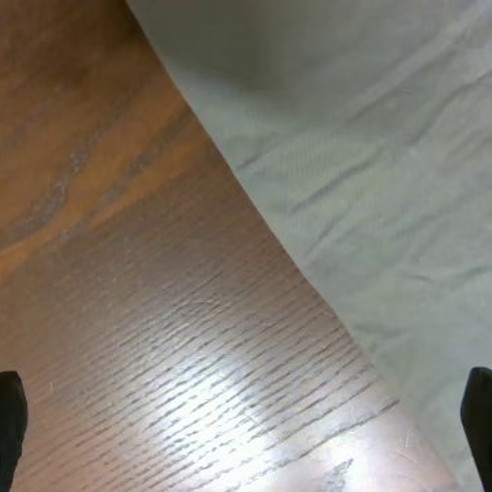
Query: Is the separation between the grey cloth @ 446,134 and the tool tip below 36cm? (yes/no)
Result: yes
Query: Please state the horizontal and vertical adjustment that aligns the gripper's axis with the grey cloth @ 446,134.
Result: 8.8cm right, 3.5cm up
